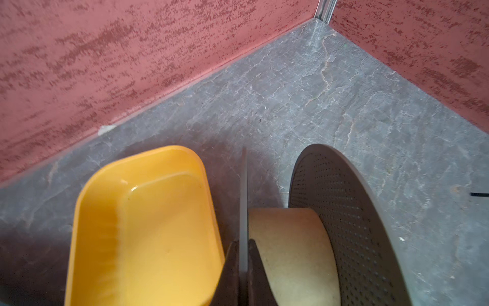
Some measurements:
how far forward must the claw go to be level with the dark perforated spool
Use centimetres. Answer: 4
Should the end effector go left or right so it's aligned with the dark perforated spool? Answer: right
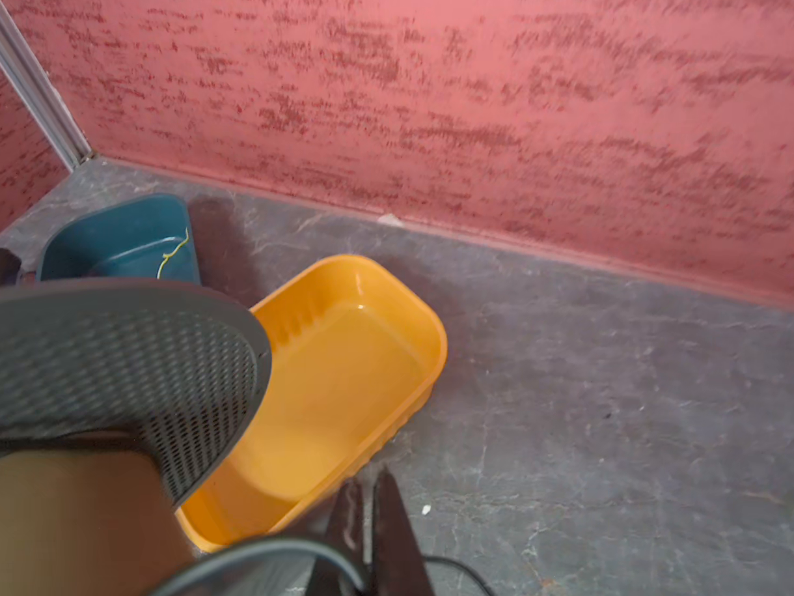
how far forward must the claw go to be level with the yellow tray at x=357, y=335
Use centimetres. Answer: 31
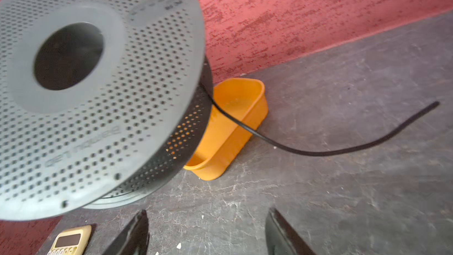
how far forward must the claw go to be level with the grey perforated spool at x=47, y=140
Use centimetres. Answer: 3
